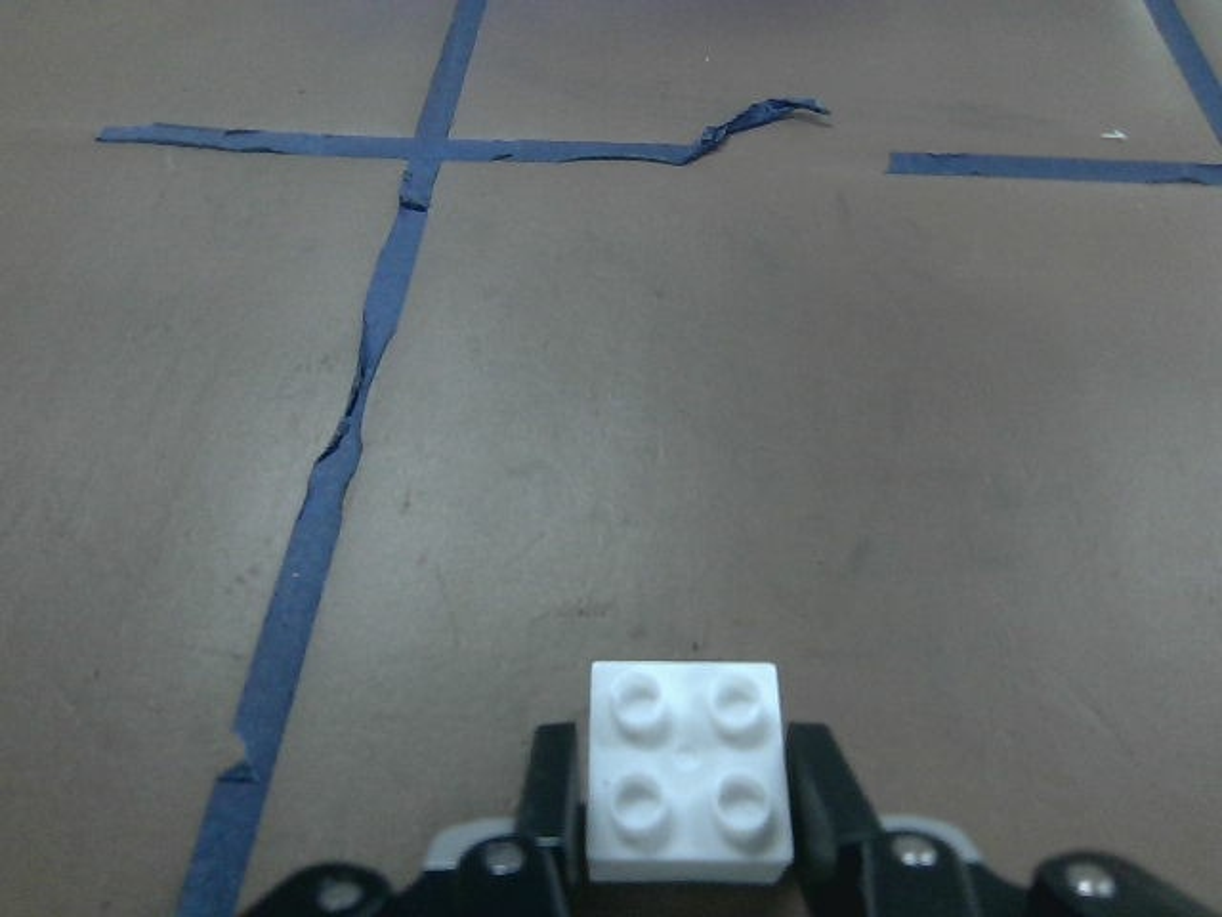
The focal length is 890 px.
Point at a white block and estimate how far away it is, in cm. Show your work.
Position in the image: (690, 793)
Opposite edges: (688, 878), (691, 663)
Size in the image = sqrt((691 - 688)^2 + (878 - 663)^2) = 215 px
Physical size ≈ 3.3 cm
Distance from the camera = focal length * physical size / size in the image = 890 * 3.3 / 215 = 13.7 cm
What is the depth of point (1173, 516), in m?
0.190
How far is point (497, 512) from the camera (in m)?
0.192
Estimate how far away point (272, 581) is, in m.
0.184
